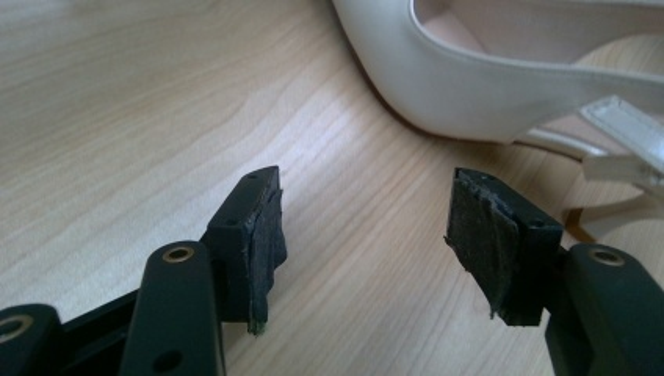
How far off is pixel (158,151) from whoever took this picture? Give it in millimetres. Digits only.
126
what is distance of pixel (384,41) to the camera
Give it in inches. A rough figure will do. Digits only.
6
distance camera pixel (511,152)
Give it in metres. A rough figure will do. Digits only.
0.18
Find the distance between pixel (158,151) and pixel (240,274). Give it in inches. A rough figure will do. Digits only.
3
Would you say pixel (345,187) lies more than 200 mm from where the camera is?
no
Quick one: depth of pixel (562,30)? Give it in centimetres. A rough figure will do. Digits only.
15
